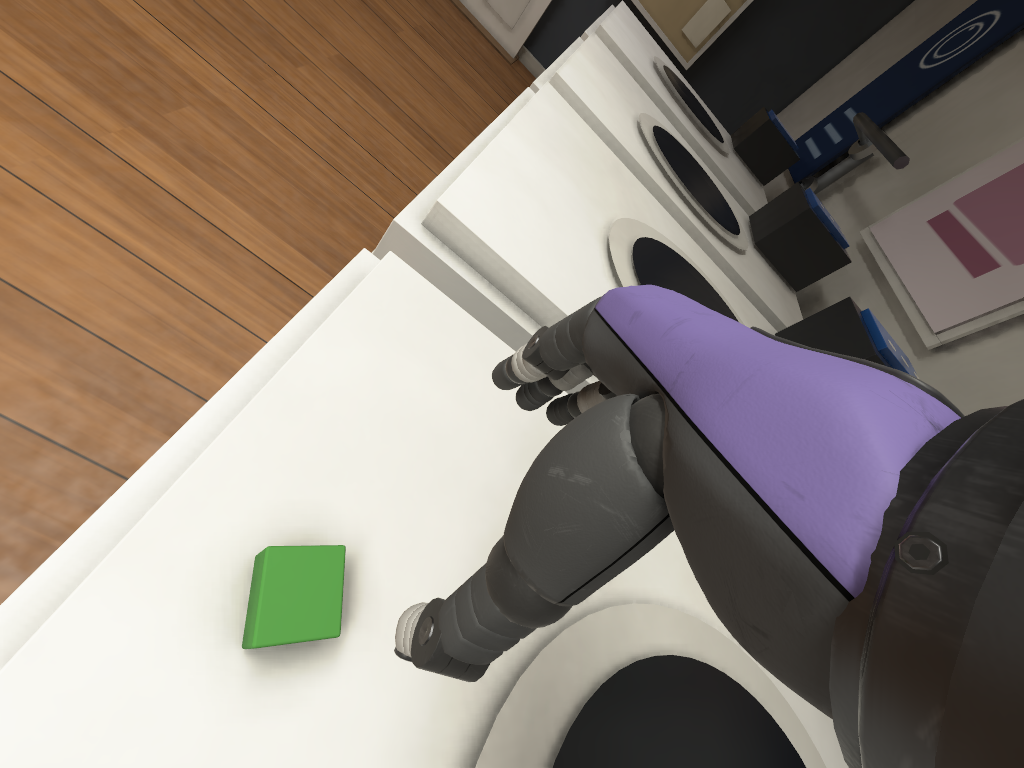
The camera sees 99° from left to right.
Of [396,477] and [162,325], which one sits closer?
[396,477]

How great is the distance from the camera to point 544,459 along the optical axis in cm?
9.2

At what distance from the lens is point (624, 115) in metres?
1.36

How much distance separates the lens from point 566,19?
3365mm

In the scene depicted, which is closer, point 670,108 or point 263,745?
point 263,745

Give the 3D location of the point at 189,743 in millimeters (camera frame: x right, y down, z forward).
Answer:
(-180, 200, 243)

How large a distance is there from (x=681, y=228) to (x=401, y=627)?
4.278 feet

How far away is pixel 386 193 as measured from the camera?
1.89m

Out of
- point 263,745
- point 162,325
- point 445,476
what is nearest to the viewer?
point 263,745

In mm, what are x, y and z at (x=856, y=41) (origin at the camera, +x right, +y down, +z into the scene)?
(2392, -2378, 3029)

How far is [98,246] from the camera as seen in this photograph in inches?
44.43

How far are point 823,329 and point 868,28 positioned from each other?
3.31 meters

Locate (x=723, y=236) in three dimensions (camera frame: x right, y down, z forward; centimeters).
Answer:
(68.3, -47.7, 141.0)

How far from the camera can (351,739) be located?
287mm

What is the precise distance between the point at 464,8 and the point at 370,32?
4.461 feet

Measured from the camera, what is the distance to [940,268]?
4.852 ft

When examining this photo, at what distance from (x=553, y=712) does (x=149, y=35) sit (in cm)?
225.6

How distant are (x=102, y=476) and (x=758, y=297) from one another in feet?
5.98

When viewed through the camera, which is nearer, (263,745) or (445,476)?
(263,745)

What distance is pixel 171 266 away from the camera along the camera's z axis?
121.7 cm

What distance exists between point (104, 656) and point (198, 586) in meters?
0.05

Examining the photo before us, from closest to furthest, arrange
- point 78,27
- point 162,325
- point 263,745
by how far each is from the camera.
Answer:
point 263,745 < point 162,325 < point 78,27

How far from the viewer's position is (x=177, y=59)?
1.53 m
